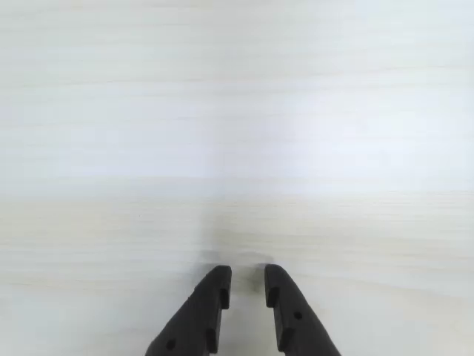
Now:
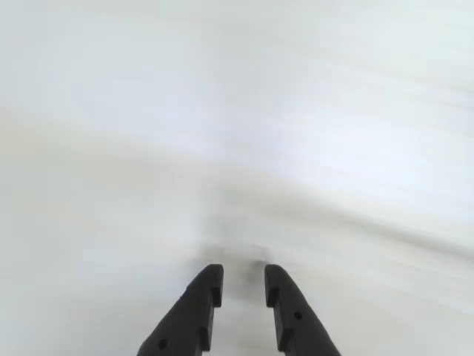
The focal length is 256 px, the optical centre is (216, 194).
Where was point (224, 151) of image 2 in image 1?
[160, 170]
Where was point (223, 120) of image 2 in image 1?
[153, 140]
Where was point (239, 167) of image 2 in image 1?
[177, 182]
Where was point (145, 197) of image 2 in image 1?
[94, 230]
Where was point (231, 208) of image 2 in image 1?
[178, 223]
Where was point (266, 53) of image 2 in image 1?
[179, 69]
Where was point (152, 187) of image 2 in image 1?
[99, 219]
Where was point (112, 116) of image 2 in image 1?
[47, 159]
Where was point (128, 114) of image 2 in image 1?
[62, 154]
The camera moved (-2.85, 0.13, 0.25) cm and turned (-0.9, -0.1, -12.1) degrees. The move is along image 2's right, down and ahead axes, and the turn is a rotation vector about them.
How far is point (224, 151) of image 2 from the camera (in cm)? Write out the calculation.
In image 1: (160, 170)
Lens distortion: small
Corrected for the turn = (160, 170) rotated by (0.9, 0.1, 12.1) degrees = (167, 155)
Disparity in x = 167 - 224 = -57 px
Pixels from centre = 167 - 216 = -49 px
Depth = (focal length × move right - pixels from centre × move ahead) / disparity = (256 × (-2.85) - (-49) × 0.25) / (-57) = (-729.6 - (-12.25)) / (-57) = -717.35 / (-57) = 12.6 cm
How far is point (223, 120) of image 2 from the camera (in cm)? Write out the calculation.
In image 1: (153, 140)
Lens distortion: small
Corrected for the turn = (153, 140) rotated by (0.9, 0.1, 12.1) degrees = (166, 124)
Disparity in x = 166 - 223 = -57 px
Pixels from centre = 166 - 216 = -50 px
Depth = (focal length × move right - pixels from centre × move ahead) / disparity = (256 × (-2.85) - (-50) × 0.25) / (-57) = (-729.6 - (-12.5)) / (-57) = -717.1 / (-57) = 12.6 cm
